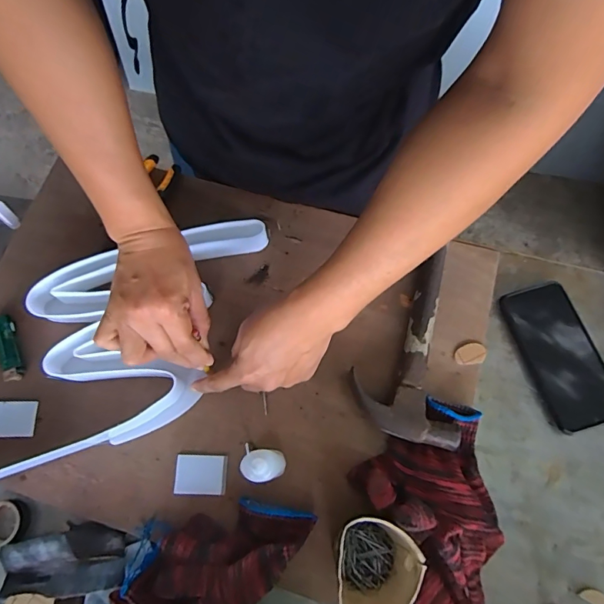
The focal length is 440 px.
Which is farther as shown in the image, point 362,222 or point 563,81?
point 362,222

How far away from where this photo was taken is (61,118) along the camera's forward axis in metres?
0.342

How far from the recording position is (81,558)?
43.1 cm

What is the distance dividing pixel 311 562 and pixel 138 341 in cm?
28.0

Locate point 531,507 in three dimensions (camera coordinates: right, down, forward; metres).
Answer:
(0.240, 0.216, 0.467)

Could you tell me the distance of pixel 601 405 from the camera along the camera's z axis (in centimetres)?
49.1

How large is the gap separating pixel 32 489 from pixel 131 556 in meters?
0.131

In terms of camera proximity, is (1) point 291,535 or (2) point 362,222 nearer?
(2) point 362,222

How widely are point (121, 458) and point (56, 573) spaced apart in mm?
117

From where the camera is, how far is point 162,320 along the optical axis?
1.275ft

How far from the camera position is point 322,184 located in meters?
0.530

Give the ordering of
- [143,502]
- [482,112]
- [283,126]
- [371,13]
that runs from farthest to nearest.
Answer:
[143,502] > [283,126] > [482,112] > [371,13]

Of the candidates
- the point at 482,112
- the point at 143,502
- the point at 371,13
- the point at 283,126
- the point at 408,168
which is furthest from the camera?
the point at 143,502

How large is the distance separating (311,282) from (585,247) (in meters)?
1.293

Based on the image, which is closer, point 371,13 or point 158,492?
point 371,13

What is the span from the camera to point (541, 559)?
453mm

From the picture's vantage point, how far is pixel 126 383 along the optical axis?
49.0 centimetres

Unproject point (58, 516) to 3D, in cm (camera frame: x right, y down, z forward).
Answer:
(-26.7, 23.5, 47.3)

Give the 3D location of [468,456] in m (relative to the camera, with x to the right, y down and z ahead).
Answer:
(0.171, 0.159, 0.455)

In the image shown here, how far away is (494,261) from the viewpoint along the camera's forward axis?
0.537m

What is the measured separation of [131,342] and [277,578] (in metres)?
0.265

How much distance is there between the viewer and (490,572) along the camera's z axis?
45.0 cm

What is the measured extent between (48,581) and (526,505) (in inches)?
19.42
